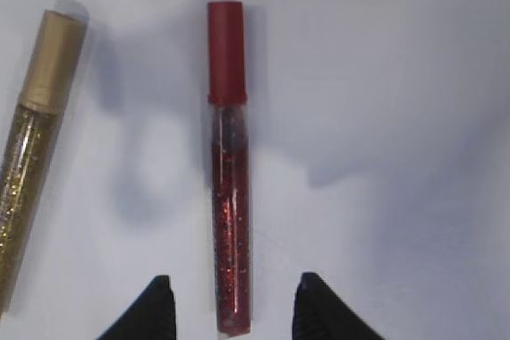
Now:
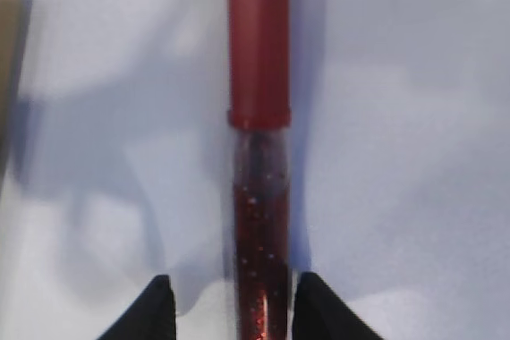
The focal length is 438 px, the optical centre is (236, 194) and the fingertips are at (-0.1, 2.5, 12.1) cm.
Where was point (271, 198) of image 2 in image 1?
[236, 149]
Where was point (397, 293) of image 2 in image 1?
[330, 232]
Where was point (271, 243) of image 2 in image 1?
[236, 181]
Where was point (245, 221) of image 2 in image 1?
[219, 165]
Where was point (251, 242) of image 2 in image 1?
[223, 180]
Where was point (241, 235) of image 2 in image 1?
[216, 177]
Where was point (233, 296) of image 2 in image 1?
[210, 223]
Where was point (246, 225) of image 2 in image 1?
[220, 169]
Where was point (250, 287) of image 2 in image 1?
[223, 215]
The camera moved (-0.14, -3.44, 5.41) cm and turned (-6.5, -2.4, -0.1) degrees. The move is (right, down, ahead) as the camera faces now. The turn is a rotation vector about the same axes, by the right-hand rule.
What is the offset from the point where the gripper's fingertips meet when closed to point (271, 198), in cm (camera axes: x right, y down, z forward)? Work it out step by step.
Same point in image 1: (236, 149)
Lens distortion: small
Without the rotation = (236, 149) rotated by (6.5, 2.4, 0.1) degrees = (255, 98)
Parallax in y = 98 − 198 = -100 px
Pixels from centre = 98 − 194 = -96 px
Depth = (focal length × move down − pixels from centre × move ahead) ÷ parallax = (438 × (-3.44) − (-96) × 5.41) ÷ (-100) = (-1506.72 − (-519.36)) ÷ (-100) = -987.36 ÷ (-100) = 9.9 cm
Right of the camera = (x − centre x) × depth ÷ focal length = (271 − 236) × 9.9 ÷ 438 = 0.8 cm
Down from the camera = (y − centre y) × depth ÷ focal length = (198 − 194) × 9.9 ÷ 438 = 0.1 cm
From the fingertips = (right, down, depth) − fingertips = (0.8, 0.1, 9.9) − (-0.1, 2.5, 12.1) = (0.9, -2.4, -2.2) cm
Is that point where the fingertips would close? no
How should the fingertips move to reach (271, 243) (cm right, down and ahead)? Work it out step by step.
Same point in image 1: (236, 181)
Lens distortion: small
Without the rotation = (236, 181) rotated by (6.5, 2.4, 0.1) degrees = (255, 131)
Parallax in y = 131 − 243 = -112 px
Pixels from centre = 131 − 194 = -63 px
Depth = (focal length × move down − pixels from centre × move ahead) ÷ parallax = (438 × (-3.44) − (-63) × 5.41) ÷ (-112) = (-1506.72 − (-340.83)) ÷ (-112) = -1165.89 ÷ (-112) = 10.4 cm
Right of the camera = (x − centre x) × depth ÷ focal length = (271 − 236) × 10.4 ÷ 438 = 0.8 cm
Down from the camera = (y − centre y) × depth ÷ focal length = (243 − 194) × 10.4 ÷ 438 = 1.2 cm
From the fingertips = (right, down, depth) − fingertips = (0.8, 1.2, 10.4) − (-0.1, 2.5, 12.1) = (0.9, -1.3, -1.7) cm
Is that point where the fingertips would close? no
